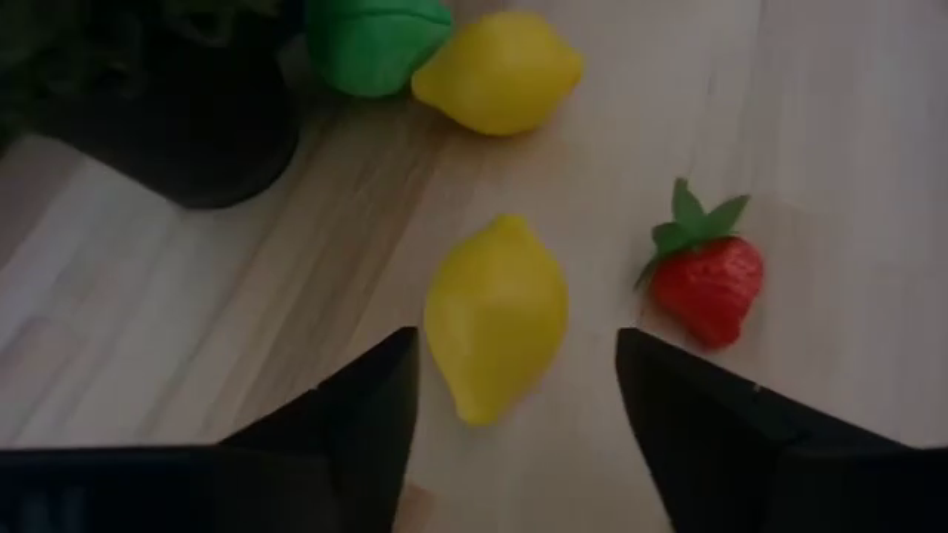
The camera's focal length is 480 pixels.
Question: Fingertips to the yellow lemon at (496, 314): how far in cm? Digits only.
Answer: 2.5

